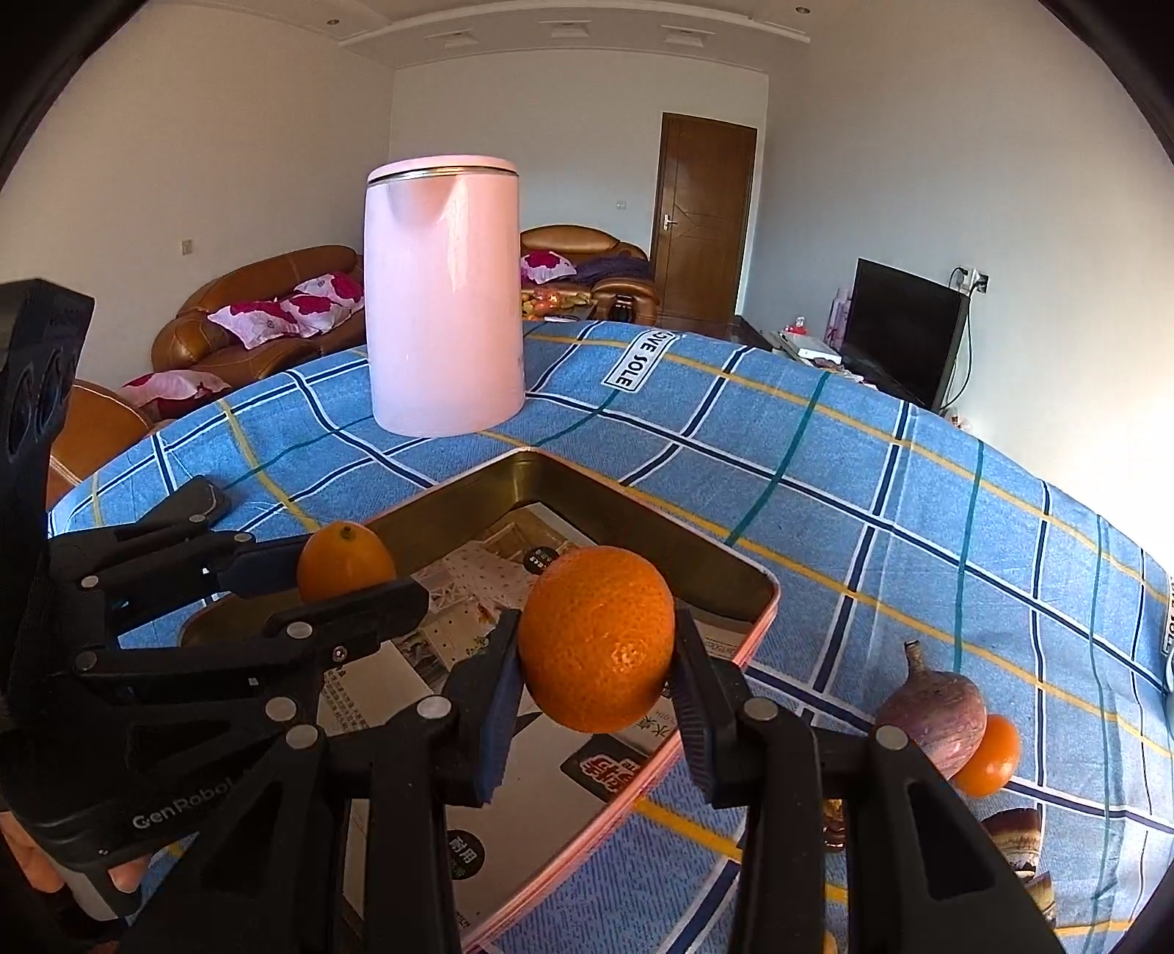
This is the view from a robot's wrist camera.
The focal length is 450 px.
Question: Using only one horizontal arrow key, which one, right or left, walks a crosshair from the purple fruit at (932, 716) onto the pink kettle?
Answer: Left.

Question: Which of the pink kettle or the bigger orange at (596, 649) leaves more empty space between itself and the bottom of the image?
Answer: The pink kettle.

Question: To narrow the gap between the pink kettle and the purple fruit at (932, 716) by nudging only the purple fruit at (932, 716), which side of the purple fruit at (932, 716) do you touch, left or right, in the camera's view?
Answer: Right.

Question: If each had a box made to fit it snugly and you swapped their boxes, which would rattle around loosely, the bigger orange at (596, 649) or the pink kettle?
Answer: The bigger orange.

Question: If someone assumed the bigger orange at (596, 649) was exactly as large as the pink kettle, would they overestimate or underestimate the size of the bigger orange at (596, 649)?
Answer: Overestimate.

